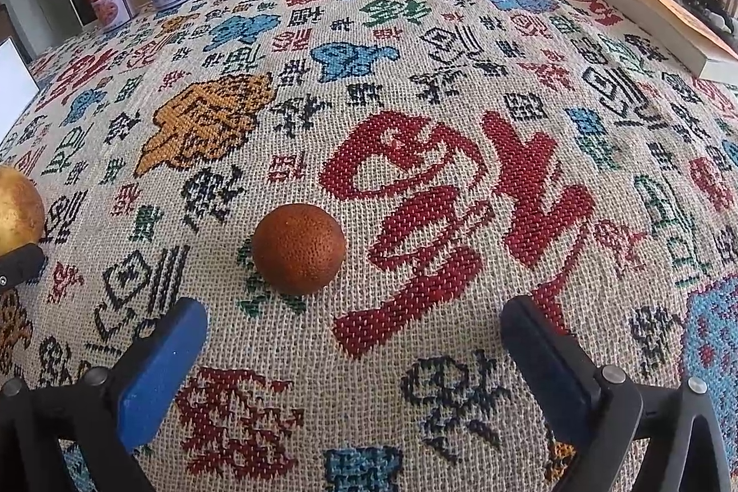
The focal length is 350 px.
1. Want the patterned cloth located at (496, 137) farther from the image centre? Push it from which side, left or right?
Left
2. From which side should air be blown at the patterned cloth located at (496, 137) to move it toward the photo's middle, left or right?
Right
